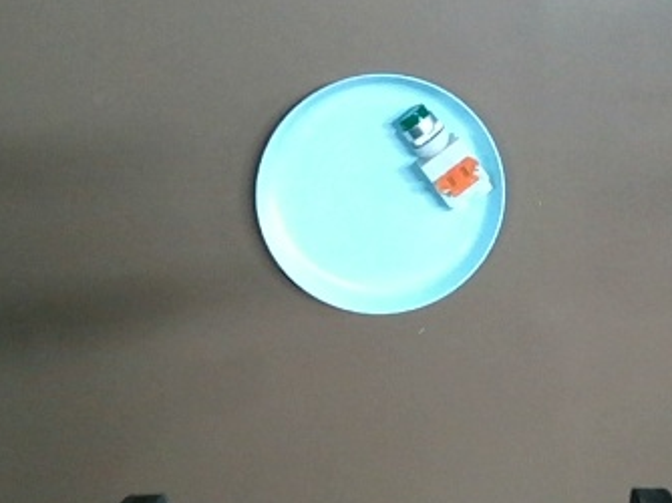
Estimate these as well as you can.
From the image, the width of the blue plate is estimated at 18.7 cm.
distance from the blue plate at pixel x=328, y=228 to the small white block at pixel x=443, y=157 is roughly 10.4 cm
